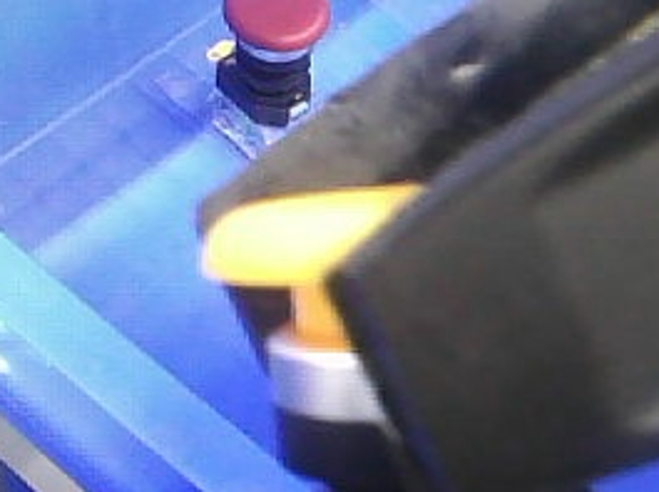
Q: what depth is point x=252, y=68 at
Round it.
A: ~0.46 m
Q: Could you figure out which of the red button at x=277, y=8 and point x=426, y=118 is farther away?
A: the red button at x=277, y=8
Q: How far off is point x=523, y=473 from whoever took this picture? Round it.
A: ~0.09 m
Q: Check: point x=426, y=229 nearer than 0.044 m to camera?
A: no
Q: Length of the straight line joining the red button at x=277, y=8 and point x=230, y=73? Round it.
A: ~0.03 m
Q: What is the true 3D distance from point x=523, y=473 to point x=222, y=324? Round it.
A: ~0.37 m
